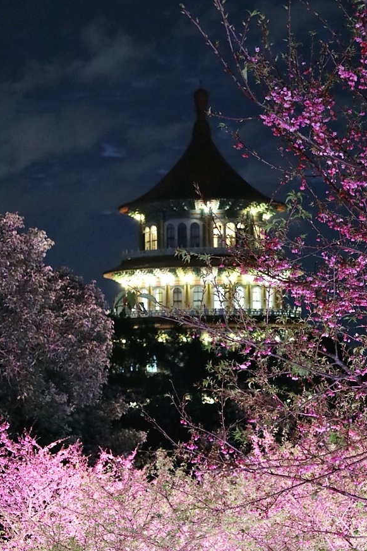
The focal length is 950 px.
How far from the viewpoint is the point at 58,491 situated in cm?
1341

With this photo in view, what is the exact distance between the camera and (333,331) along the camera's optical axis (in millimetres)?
6769

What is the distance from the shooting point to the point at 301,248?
23.3ft

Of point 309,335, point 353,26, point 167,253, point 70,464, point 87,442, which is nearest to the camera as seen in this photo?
point 353,26

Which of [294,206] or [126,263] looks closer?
[294,206]

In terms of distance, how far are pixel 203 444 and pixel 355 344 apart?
53.6 feet

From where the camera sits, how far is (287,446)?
12.4 metres

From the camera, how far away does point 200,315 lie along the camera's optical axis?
22.4 ft

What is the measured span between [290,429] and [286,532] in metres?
10.7

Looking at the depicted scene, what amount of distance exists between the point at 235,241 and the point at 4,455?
31.4 feet

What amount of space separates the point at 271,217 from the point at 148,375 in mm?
27362

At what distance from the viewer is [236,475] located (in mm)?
9367

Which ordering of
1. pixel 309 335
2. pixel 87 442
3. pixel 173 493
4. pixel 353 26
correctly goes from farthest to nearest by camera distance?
pixel 87 442 > pixel 173 493 > pixel 309 335 > pixel 353 26

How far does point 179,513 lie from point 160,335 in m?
29.4

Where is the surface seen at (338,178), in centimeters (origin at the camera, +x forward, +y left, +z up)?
(684, -112, 70)

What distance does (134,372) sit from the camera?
35.4m

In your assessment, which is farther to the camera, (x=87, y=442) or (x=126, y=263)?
(x=126, y=263)

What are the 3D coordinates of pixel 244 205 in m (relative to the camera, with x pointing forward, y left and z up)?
(57.19, -3.68, 4.23)

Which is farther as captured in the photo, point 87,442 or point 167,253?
point 167,253

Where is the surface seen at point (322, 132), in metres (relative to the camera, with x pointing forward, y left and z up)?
(6.46, -0.95, 0.97)

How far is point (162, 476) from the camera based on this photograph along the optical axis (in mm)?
11973

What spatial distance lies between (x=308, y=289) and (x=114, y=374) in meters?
28.9

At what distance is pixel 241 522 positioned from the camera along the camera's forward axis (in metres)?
8.38
